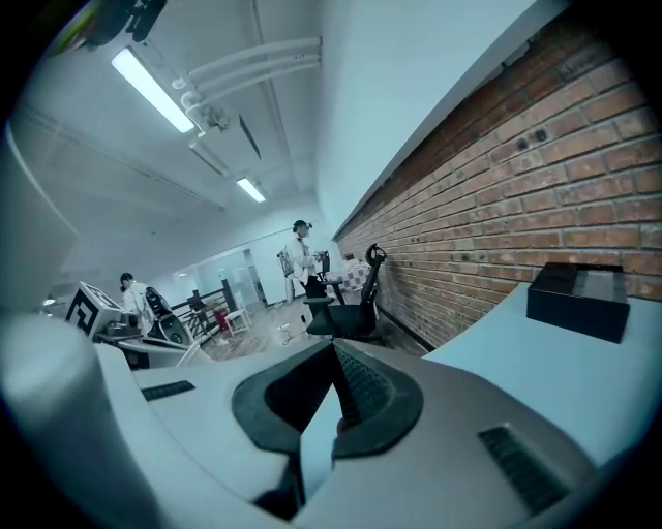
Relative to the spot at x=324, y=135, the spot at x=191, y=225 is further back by 2.31 metres.
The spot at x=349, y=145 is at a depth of 1.12 metres.
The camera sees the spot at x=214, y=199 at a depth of 3.43 metres.
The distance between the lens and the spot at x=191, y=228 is 3.95 metres.
